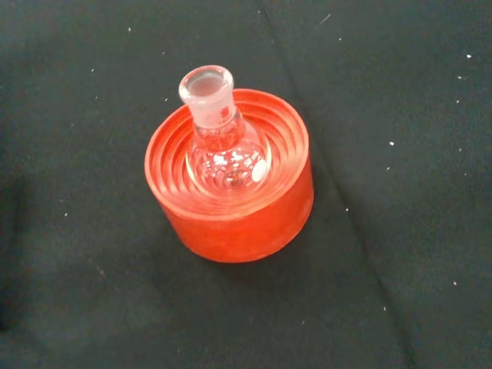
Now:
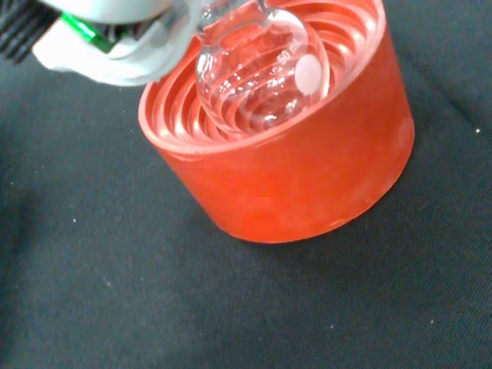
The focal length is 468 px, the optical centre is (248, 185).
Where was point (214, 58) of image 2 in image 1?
[204, 149]
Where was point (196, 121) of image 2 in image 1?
[179, 176]
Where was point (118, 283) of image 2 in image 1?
[108, 271]
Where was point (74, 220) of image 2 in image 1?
[65, 213]
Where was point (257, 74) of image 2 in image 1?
[227, 163]
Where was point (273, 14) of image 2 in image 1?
[244, 132]
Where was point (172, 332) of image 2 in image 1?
[151, 311]
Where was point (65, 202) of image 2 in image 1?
[56, 196]
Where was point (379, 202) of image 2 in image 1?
[286, 245]
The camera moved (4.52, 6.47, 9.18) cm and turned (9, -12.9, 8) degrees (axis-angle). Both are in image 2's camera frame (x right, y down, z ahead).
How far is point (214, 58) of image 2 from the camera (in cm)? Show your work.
In image 1: (204, 149)
Lens distortion: small
With the camera's turn undone = (204, 149) rotated by (-9, 12.9, -8) degrees = (310, 222)
Disparity in y = 222 - 58 = 164 px
Pixels from centre = 222 - 185 = 37 px
Depth = (focal length * move down - pixels from centre * move ahead) / disparity = (468 * 6.47 - 37 * 9.18) / 164 = (3027.96 - 339.66) / 164 = 2688.3 / 164 = 16.4 cm
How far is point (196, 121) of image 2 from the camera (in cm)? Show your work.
In image 1: (179, 176)
Lens distortion: small
With the camera's turn undone = (179, 176) rotated by (-9, 12.9, -8) degrees = (289, 252)
Disparity in y = 252 - 121 = 131 px
Pixels from centre = 252 - 185 = 67 px
Depth = (focal length * move down - pixels from centre * move ahead) / disparity = (468 * 6.47 - 67 * 9.18) / 131 = (3027.96 - 615.06) / 131 = 2412.9 / 131 = 18.4 cm
